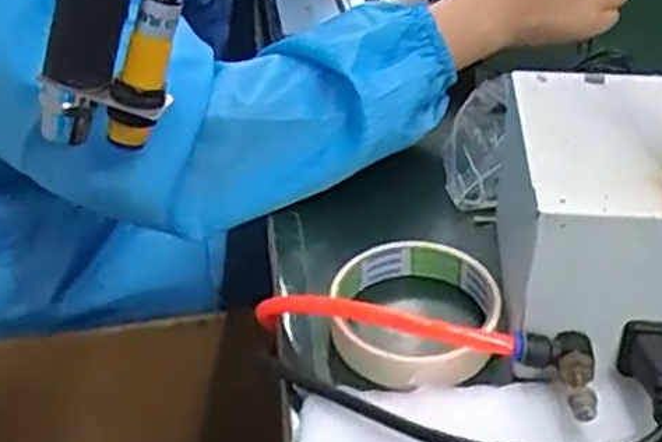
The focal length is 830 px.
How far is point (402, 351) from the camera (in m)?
0.41
